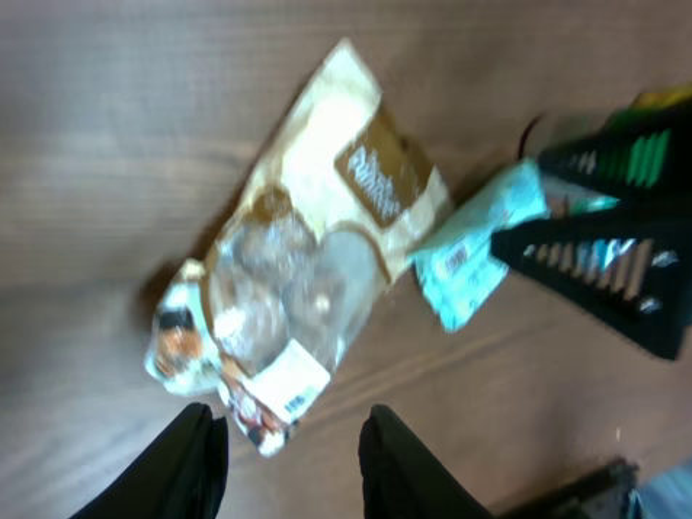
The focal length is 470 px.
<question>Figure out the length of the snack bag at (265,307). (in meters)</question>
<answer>0.194 metres.</answer>
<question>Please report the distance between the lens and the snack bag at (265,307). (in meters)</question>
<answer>0.263 metres.</answer>
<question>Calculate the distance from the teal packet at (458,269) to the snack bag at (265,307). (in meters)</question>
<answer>Estimated: 0.157 metres.</answer>
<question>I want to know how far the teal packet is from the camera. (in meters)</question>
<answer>Approximately 0.338 metres.</answer>
